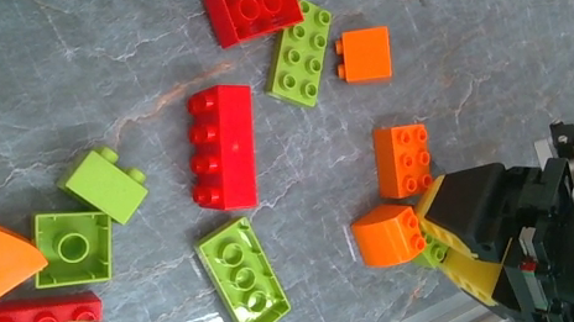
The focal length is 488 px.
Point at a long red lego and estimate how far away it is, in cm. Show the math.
Location: (221, 146)
Endpoints: (218, 85), (226, 209)
Size in the image = √((226 − 218)² + (209 − 85)²) = 124 px
Physical size ≈ 6.3 cm
Distance = focal length × physical size / size in the image = 488 × 6.3 / 124 = 24.8 cm
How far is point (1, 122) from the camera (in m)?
0.220
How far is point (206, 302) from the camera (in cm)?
27.1
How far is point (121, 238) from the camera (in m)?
0.247
